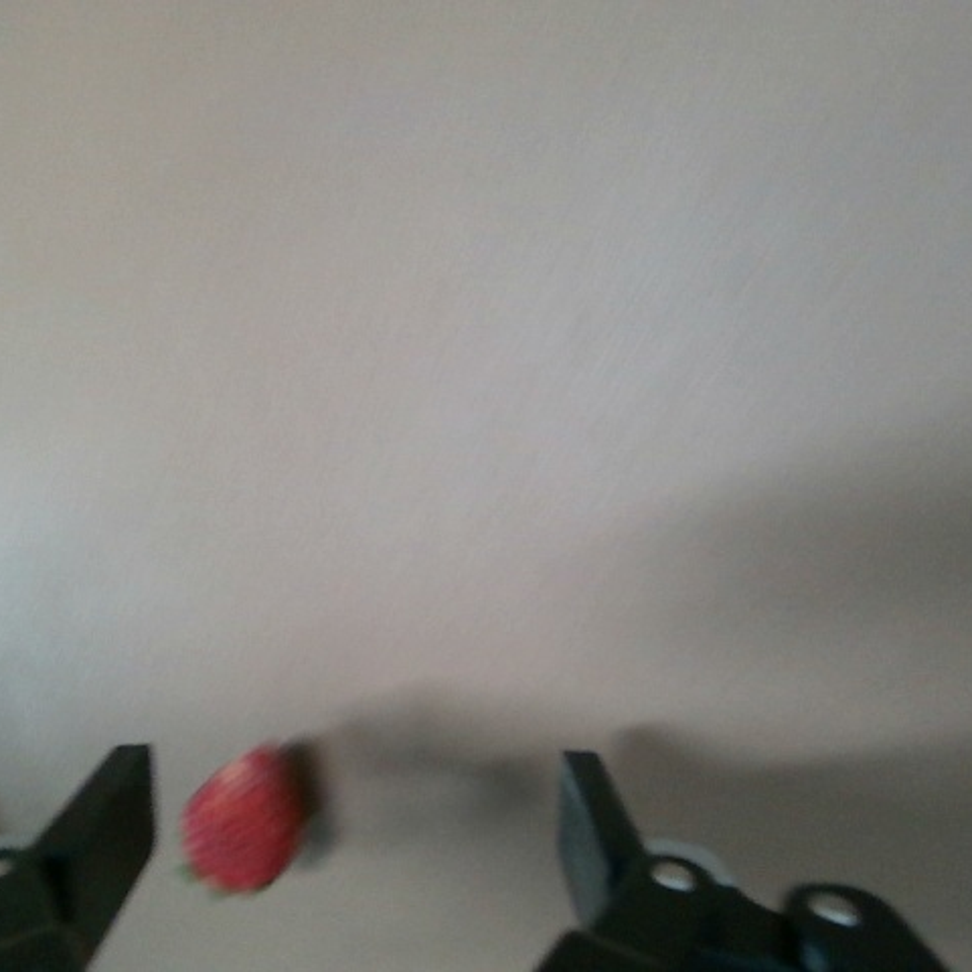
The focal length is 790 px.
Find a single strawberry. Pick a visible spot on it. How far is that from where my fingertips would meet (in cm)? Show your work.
Where the fingertips would meet: at (362, 774), depth ≈ 16.4 cm
Single strawberry: at (244, 821), depth ≈ 20.7 cm
Ahead = object depth - fingertip depth = 20.7 - 16.4 = 4.3 cm
Right of the fingertips ≈ -3.4 cm
Down from the fingertips ≈ 2.8 cm
Distance = √(ahead² + right² + down²) = √(4.3² + (-3.4)² + 2.8²) = 6.2 cm
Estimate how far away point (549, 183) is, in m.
0.175
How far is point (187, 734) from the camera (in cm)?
24.2
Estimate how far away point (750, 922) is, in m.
0.104
